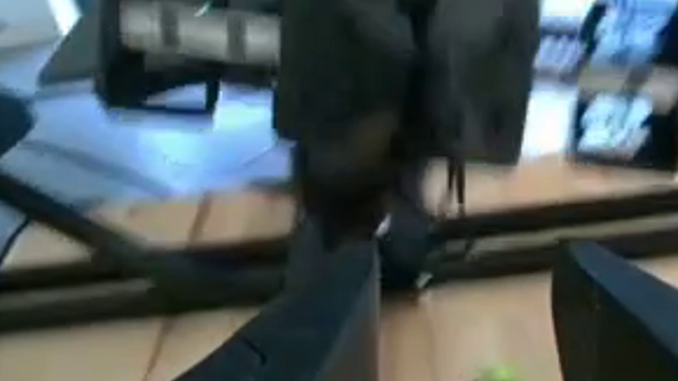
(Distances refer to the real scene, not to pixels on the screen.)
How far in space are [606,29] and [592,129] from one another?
3.2 centimetres

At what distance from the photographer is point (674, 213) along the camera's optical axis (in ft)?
2.159

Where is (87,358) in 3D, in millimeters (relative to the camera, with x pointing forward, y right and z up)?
(652, -204, -137)

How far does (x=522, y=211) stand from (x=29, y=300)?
0.452 metres

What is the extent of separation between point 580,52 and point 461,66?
0.047 meters

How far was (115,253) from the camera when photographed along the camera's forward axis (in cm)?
64.3

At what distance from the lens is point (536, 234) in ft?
2.187

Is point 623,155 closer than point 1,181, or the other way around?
point 623,155

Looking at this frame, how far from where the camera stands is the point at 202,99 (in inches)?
9.45

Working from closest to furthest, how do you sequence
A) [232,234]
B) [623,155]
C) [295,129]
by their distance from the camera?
[295,129], [623,155], [232,234]

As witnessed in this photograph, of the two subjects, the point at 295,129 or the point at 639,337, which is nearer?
the point at 639,337

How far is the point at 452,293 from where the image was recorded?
64.0 centimetres

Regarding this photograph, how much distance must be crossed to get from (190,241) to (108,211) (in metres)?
0.122

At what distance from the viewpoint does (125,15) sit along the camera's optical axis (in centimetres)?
22.8

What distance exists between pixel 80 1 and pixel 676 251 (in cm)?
349.8

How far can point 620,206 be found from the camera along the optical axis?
0.669 meters

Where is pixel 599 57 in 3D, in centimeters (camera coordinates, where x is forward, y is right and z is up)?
(22.4, 8.0, 4.1)

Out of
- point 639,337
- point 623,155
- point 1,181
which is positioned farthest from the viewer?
point 1,181

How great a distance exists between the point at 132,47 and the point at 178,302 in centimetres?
46.9

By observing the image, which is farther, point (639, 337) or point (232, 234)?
point (232, 234)

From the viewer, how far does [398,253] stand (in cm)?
63.9

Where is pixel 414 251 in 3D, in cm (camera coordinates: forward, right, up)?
(64.5, 6.6, -5.1)

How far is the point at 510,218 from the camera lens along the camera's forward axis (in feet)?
2.237
